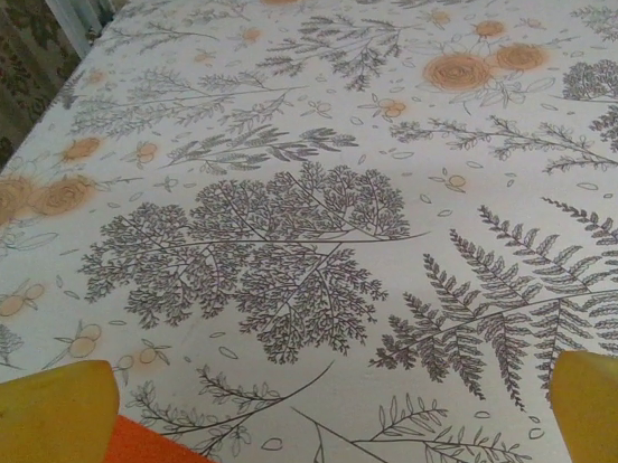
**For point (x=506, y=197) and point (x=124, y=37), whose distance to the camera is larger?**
point (x=124, y=37)

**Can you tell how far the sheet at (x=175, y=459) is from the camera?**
around 6.0 in

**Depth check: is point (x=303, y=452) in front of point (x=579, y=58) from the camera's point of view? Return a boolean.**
true

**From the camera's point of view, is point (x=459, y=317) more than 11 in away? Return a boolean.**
false

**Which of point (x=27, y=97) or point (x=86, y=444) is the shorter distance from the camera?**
point (x=86, y=444)

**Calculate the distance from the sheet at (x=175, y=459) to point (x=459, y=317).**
around 4.5 in

